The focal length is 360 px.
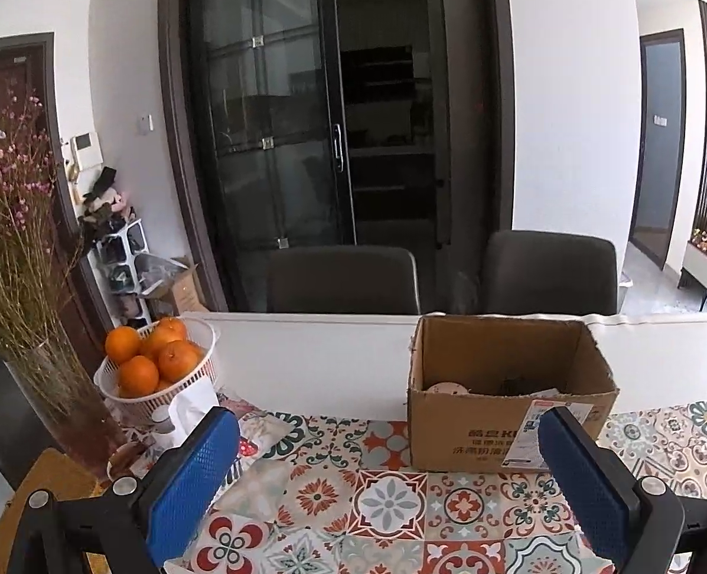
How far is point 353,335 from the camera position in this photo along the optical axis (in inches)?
28.83

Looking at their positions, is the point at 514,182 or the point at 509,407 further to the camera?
the point at 514,182

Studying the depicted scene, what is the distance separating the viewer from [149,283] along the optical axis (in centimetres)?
171.6

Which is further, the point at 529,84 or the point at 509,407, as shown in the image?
the point at 529,84

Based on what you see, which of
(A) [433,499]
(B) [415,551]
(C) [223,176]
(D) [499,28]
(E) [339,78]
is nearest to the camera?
(B) [415,551]

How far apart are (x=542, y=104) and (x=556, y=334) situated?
118.5cm

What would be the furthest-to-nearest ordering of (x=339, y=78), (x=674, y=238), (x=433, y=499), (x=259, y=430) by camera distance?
1. (x=674, y=238)
2. (x=339, y=78)
3. (x=259, y=430)
4. (x=433, y=499)

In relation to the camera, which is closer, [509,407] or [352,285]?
[509,407]

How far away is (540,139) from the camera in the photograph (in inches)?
49.09

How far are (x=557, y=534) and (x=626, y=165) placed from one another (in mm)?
1551

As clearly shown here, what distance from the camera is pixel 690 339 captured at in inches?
21.18

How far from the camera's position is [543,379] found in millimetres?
477

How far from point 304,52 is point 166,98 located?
0.706m

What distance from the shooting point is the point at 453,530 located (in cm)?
34.2

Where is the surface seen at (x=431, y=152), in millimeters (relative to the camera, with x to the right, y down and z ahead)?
(363, -651, 1637)

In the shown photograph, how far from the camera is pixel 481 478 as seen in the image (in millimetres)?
403

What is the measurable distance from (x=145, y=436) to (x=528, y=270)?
0.931 meters

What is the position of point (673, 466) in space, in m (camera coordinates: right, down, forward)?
(0.455, 0.254, 0.318)

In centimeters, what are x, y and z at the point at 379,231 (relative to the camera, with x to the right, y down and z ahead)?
(13.3, -29.1, 187.5)

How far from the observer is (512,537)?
1.035ft

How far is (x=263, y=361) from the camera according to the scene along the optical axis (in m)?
0.687

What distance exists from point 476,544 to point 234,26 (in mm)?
1964

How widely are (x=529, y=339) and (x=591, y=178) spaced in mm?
1243
